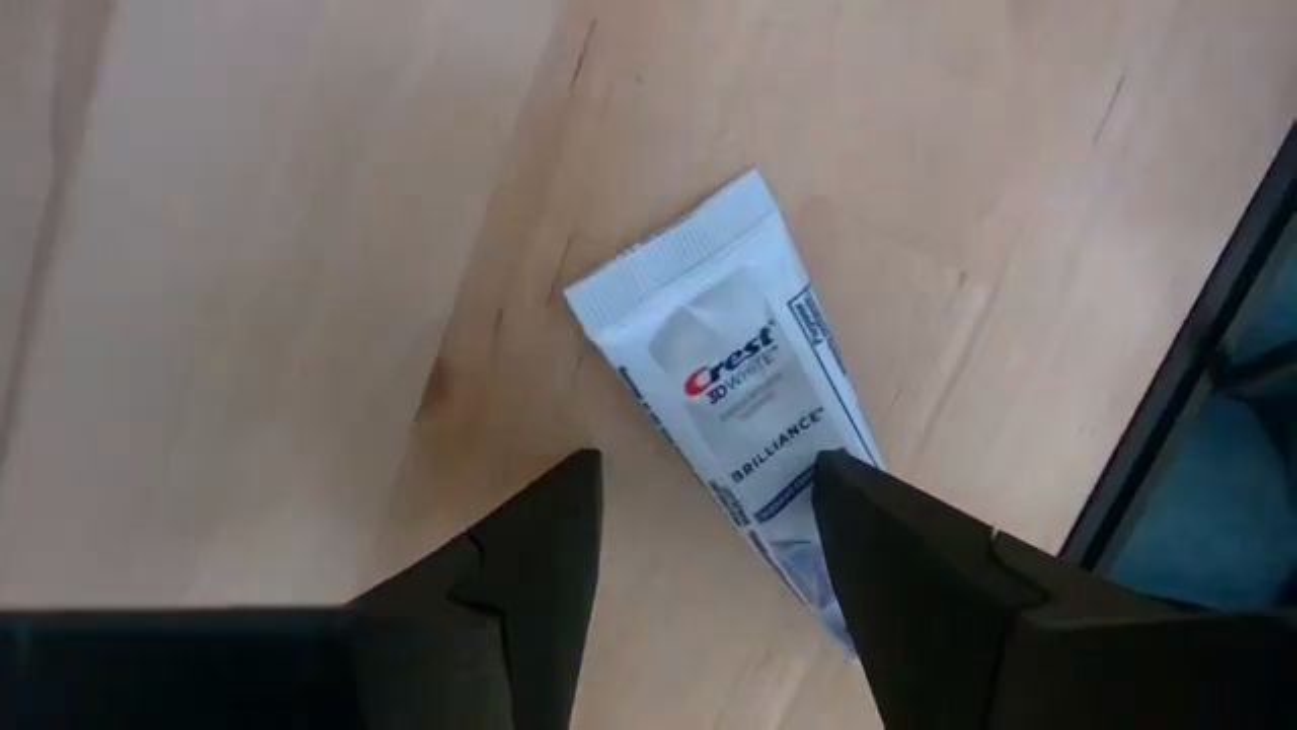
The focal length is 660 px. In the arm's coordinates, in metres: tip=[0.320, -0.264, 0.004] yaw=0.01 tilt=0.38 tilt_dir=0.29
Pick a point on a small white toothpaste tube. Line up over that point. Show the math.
Small white toothpaste tube: at (734, 398)
Where the gripper would land: (714, 485)
Gap right in the image ≈ 0.002 m
Gap up in the image ≈ 0.016 m
Image right, in the arm's axes = (cos(yaw), sin(yaw)) = (cos(0.01), sin(0.01)) = (1.000, 0.010)
Image up, in the arm's axes = (-sin(yaw), cos(yaw)) = (-0.010, 1.000)
Move = gap right × image right + gap up × image up = 0.002 × (1.000, 0.010) + 0.016 × (-0.010, 1.000) = (0.002, 0.016) m
Goal = tip + move = (0.320, -0.264) + (0.002, 0.016) = (0.322, -0.248) m
Length of the move = √(0.002² + 0.016²) = 0.016 m
Lined up to begin with (within 0.02 m)? 0.016 < 0.02, so yes
